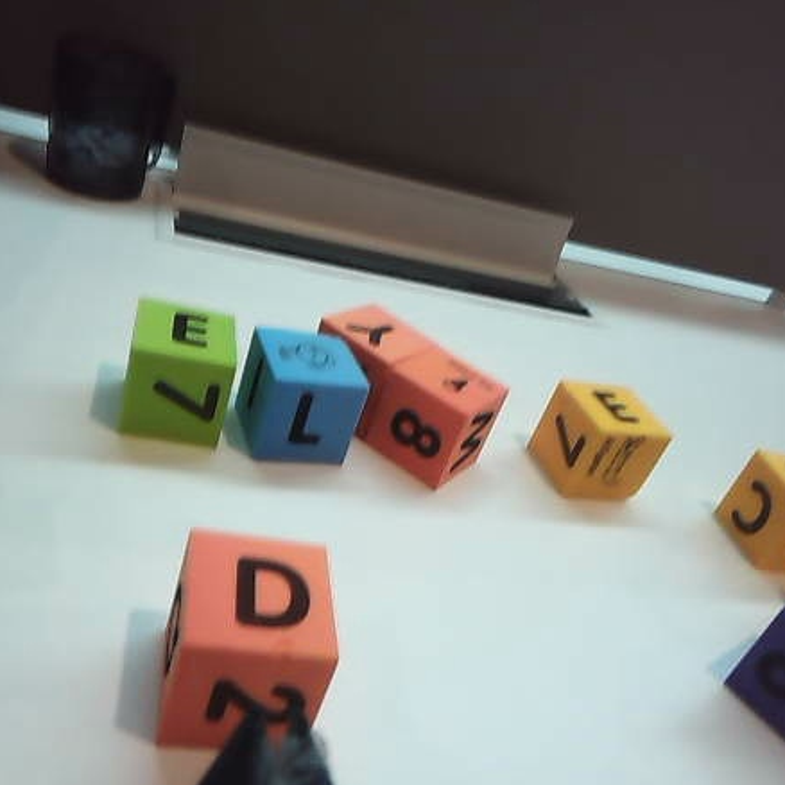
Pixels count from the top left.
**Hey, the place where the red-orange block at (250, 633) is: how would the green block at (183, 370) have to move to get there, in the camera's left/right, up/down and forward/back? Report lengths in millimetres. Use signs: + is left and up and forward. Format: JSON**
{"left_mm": -48, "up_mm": -90, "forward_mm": -129}

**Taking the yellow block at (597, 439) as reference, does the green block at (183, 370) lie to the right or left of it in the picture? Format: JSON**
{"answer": "left"}

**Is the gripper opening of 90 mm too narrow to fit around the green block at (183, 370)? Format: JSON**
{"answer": false}

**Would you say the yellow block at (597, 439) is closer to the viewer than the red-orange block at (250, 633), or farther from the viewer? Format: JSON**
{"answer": "farther"}

